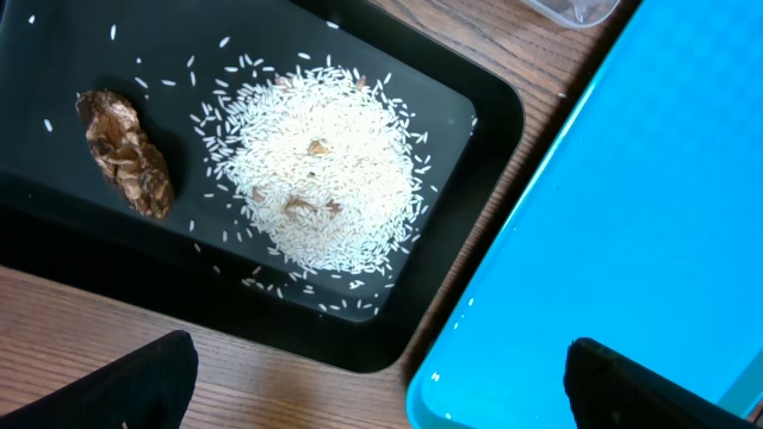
### Where does the black tray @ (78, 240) sit laterally compared with the fingertips? Don't use digits.
Left: seventeen centimetres

### Looking down the gripper's axis, how far ahead of the tips is the black tray? Don't use digits.
Twelve centimetres

